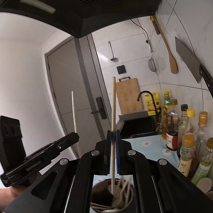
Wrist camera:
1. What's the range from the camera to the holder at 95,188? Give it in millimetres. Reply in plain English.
The holder at 95,188 is at a depth of 185 mm.
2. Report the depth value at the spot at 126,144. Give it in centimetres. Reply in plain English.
Along the camera's viewing axis, the spot at 126,144 is 9.6 cm out.
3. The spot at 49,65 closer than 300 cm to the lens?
yes
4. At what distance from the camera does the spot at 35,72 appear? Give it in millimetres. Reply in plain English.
In camera coordinates, the spot at 35,72 has a depth of 1240 mm.
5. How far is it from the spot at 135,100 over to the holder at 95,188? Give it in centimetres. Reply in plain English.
The distance from the spot at 135,100 to the holder at 95,188 is 97.9 cm.
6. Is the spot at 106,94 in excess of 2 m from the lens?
no
